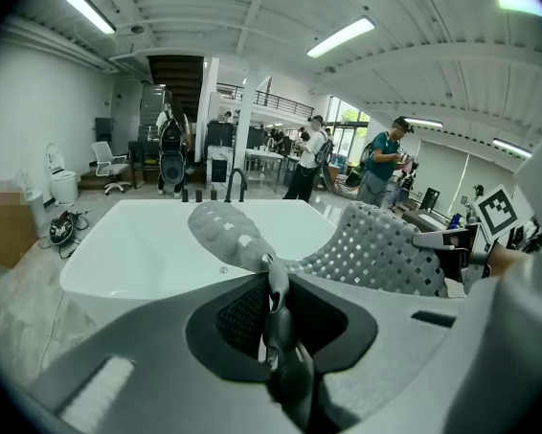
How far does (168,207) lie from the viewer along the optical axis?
80.9cm

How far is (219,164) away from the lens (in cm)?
238.1

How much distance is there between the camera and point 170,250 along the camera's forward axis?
0.554 metres

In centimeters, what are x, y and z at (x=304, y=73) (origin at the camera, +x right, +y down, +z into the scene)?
(72.3, -316.1, 224.9)

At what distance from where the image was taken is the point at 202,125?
100.91 inches

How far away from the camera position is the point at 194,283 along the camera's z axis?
1.490 feet

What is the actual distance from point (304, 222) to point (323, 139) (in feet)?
5.357

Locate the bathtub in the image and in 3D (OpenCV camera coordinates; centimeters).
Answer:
[146,248], at (-53.2, 14.5, 51.4)

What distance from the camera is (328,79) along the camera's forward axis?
2.146 meters

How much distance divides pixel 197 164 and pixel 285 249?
2.969 metres

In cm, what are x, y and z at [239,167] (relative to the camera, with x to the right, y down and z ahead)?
(-67.7, -106.5, 295.5)

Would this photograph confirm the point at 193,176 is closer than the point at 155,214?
No

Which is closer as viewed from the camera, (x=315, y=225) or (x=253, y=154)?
(x=315, y=225)

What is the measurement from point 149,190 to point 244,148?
2.006 metres

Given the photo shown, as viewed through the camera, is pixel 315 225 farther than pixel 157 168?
No

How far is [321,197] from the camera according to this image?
11.020 ft

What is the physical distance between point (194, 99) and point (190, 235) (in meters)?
4.222

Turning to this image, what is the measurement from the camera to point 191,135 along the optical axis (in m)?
2.499

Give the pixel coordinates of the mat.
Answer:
(377, 248)
